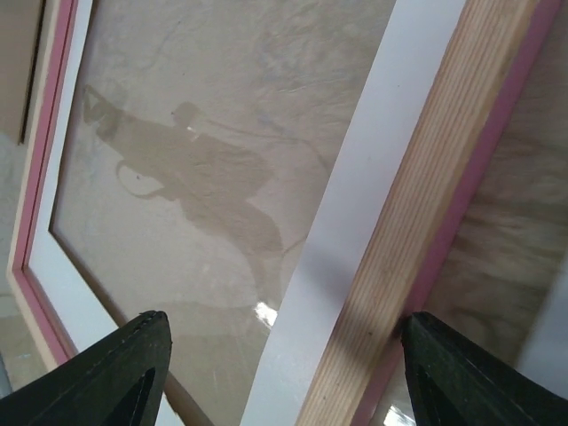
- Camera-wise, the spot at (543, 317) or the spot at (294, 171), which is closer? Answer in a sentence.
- Measured from the camera, the closer of the spot at (543, 317) and the spot at (294, 171) is the spot at (543, 317).
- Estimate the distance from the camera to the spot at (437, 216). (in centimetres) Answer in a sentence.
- From where the picture was taken, the spot at (437, 216) is about 8.9cm away.
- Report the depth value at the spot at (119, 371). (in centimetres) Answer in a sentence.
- The depth at the spot at (119, 371) is 6.8cm.
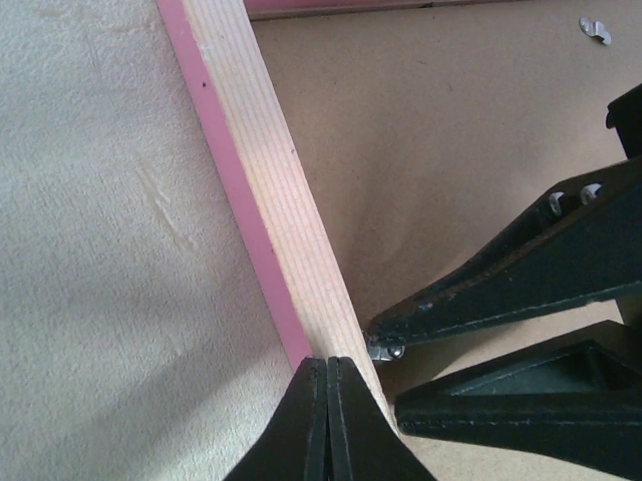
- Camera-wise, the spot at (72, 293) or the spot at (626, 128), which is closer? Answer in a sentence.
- Measured from the camera, the closer of the spot at (72, 293) and the spot at (626, 128) is the spot at (72, 293).
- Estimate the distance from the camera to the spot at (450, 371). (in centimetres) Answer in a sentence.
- From where the picture was taken, the spot at (450, 371) is about 13.8cm away.
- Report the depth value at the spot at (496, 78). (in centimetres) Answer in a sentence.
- The depth at the spot at (496, 78) is 15.7cm.
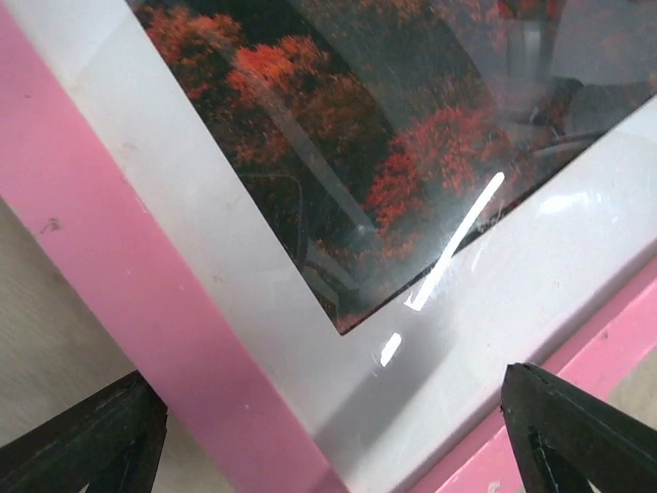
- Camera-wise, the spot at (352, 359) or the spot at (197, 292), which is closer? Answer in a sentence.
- Measured from the camera, the closer of the spot at (352, 359) and the spot at (197, 292) is the spot at (197, 292).
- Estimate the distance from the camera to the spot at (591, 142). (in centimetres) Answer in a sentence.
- From where the picture was taken, the spot at (591, 142) is about 14.2cm away.
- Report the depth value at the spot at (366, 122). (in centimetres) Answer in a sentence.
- The depth at the spot at (366, 122) is 11.5cm.
